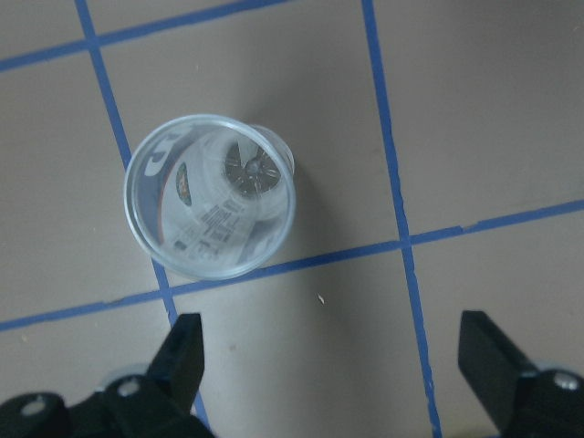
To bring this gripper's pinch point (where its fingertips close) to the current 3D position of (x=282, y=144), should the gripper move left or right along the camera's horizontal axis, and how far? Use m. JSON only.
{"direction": "left", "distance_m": 0.027}

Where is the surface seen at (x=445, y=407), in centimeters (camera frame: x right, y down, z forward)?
(15.1, 19.6, 44.0)

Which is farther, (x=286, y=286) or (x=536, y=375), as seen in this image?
(x=286, y=286)

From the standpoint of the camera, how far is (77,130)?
0.383m

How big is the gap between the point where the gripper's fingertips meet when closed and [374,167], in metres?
0.252

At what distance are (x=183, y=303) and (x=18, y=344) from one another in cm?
17.5

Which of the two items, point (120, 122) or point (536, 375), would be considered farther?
point (120, 122)

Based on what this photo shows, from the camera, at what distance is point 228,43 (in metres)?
0.367

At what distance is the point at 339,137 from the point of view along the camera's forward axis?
384 mm

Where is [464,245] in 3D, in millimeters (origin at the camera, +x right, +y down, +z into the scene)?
(156, 26, 405)

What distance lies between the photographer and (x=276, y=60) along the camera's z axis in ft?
1.214

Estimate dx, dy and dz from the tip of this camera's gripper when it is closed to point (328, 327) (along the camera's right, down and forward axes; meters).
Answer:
(0.017, 0.070, 0.263)

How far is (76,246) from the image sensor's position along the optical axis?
1.331 feet

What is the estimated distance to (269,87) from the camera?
0.375m

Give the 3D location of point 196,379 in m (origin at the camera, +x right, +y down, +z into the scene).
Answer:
(-0.033, 0.052, 0.136)

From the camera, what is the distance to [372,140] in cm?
38.4

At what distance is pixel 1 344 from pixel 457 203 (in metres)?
0.470

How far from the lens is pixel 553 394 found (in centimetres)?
9.4

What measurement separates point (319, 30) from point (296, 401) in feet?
1.173

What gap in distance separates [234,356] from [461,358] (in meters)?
0.323

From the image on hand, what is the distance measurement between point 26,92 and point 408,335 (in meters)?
0.420

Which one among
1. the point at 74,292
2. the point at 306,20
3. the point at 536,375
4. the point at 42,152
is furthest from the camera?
the point at 74,292

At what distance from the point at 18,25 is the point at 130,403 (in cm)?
39.9

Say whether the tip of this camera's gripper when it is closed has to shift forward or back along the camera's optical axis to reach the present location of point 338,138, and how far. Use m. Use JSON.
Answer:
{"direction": "forward", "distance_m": 0.225}

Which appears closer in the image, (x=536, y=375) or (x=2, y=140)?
(x=536, y=375)

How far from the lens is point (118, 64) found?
37.1 cm

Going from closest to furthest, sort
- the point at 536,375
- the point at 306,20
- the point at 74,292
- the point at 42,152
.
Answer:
1. the point at 536,375
2. the point at 306,20
3. the point at 42,152
4. the point at 74,292
